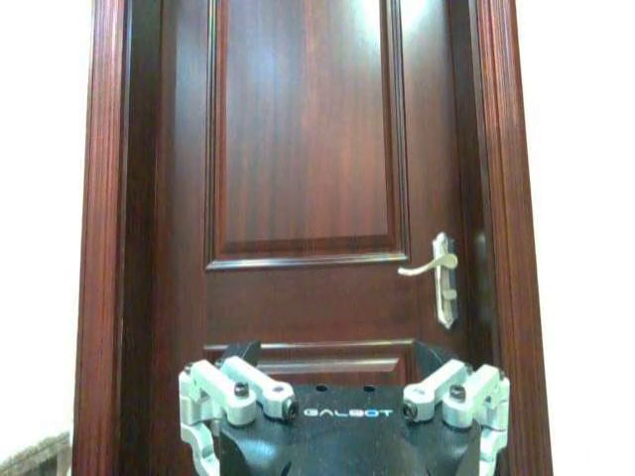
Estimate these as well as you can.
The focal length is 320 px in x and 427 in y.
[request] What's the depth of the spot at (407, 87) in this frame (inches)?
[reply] 27.5
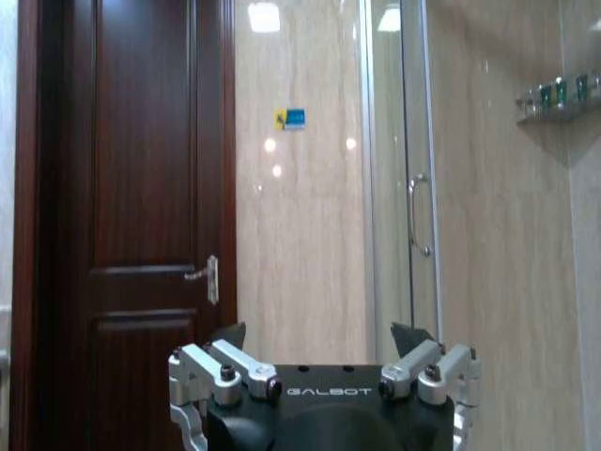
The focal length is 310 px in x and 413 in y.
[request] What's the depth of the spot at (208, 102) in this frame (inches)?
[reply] 50.3
